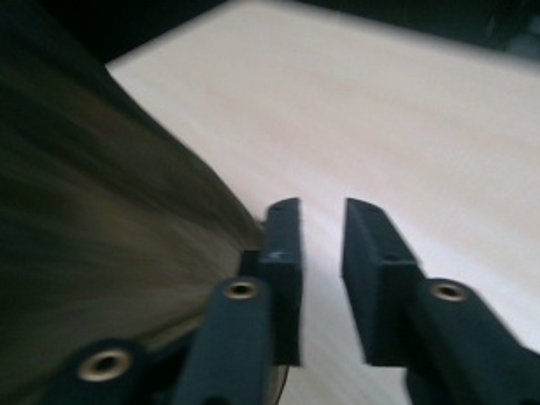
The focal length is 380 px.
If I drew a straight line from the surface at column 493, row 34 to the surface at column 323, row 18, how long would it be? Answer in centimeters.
That's roughly 130.7 cm.
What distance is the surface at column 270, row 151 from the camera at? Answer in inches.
It's roughly 12.4 in from the lens.
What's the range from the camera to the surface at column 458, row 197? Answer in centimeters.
That's 24.5 cm.
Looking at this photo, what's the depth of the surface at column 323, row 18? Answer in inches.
That's 18.2 in.
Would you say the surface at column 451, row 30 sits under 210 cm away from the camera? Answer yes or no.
yes
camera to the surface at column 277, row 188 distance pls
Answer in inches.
The camera is 11.2 in from the surface at column 277, row 188.
